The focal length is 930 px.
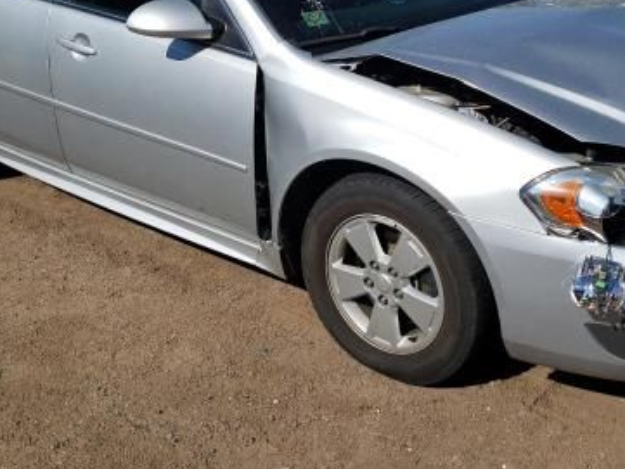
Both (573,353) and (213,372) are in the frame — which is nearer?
(573,353)

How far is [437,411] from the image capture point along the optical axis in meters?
3.05

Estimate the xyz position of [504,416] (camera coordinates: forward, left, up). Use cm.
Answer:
(301, -62, -59)

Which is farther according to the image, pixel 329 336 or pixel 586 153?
pixel 329 336

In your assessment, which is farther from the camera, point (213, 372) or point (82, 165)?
point (82, 165)

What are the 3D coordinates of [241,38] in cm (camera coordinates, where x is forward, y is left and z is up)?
(322, 25, 69)

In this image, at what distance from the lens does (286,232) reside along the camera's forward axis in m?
3.35

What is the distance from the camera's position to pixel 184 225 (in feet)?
12.2

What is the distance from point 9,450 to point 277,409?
2.76 feet

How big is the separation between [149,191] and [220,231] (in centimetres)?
39

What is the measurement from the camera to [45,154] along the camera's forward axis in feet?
13.8

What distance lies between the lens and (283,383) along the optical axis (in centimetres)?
324

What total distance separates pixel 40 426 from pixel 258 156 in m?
1.14

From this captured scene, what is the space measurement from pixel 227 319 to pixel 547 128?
1.48 m

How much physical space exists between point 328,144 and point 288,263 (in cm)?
61

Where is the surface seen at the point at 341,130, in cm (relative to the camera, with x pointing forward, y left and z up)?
(296, -9, 33)

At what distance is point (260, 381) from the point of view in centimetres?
326

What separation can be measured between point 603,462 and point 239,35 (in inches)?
72.4

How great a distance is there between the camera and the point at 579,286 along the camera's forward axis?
2593mm

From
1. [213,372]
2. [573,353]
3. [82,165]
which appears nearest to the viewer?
[573,353]

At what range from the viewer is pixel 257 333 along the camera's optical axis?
3.55m

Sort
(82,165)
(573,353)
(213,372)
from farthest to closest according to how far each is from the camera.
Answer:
1. (82,165)
2. (213,372)
3. (573,353)

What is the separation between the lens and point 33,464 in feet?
9.52
